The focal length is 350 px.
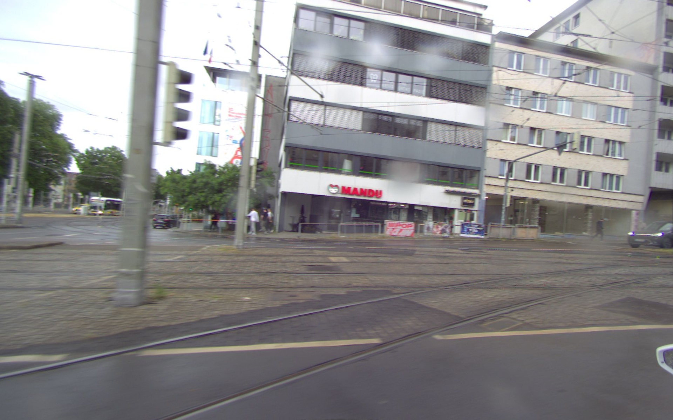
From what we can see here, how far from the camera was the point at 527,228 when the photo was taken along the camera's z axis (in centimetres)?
2447

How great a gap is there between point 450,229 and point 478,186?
154 inches

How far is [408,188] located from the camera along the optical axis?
25.5 meters

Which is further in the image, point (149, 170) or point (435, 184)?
point (435, 184)

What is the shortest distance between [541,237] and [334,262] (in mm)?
20805

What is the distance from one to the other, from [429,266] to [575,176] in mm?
26940

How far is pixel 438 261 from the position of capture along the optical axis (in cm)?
1019

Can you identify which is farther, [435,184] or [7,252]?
[435,184]

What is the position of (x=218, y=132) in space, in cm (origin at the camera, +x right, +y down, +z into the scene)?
(-1219, -779, 3502)

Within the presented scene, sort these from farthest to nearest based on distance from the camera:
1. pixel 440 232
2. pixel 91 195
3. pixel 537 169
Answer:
pixel 91 195 → pixel 537 169 → pixel 440 232

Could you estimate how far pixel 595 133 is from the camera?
94.6 ft

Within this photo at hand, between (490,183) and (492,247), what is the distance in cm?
1356

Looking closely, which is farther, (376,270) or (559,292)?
(376,270)

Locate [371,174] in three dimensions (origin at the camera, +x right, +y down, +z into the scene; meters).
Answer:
(2.31, -2.69, 25.01)

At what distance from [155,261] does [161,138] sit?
4783 millimetres

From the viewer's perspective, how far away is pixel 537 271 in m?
8.82

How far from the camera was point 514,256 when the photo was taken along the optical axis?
12.0 m

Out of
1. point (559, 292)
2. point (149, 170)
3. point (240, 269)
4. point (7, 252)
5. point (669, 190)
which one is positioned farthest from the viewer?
point (669, 190)

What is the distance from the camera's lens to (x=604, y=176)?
96.0 ft

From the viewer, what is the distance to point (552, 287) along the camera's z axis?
6.89 metres

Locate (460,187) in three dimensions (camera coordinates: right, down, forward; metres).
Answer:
(9.33, -1.87, 26.43)

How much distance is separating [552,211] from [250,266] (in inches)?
1525

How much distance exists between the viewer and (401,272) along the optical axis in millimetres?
8013
